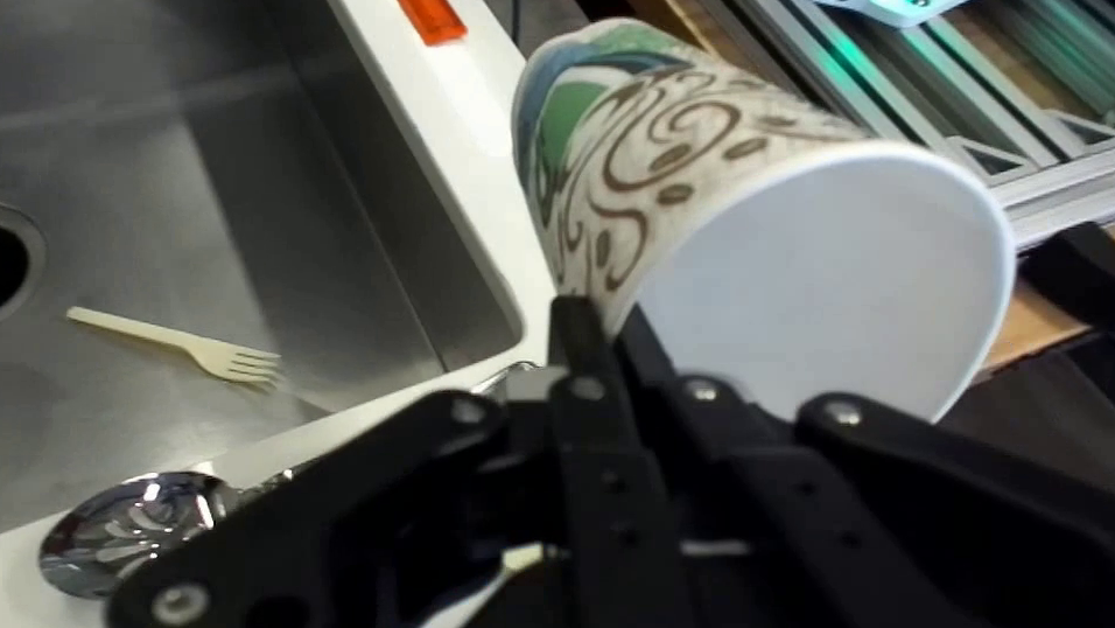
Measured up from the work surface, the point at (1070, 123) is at 0 mm.
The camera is 349 mm above the work surface.
